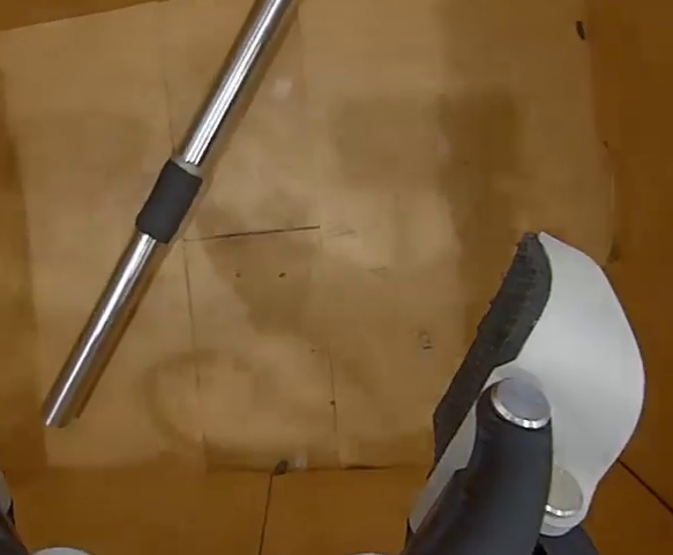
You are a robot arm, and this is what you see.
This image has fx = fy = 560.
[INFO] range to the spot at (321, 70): 23.5 centimetres
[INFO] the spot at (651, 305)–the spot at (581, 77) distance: 9.6 centimetres
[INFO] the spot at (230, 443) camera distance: 25.8 centimetres
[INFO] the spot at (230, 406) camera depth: 25.5 centimetres
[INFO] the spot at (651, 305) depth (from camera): 21.4 centimetres
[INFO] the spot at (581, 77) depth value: 23.7 centimetres
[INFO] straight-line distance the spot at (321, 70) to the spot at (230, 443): 17.4 centimetres
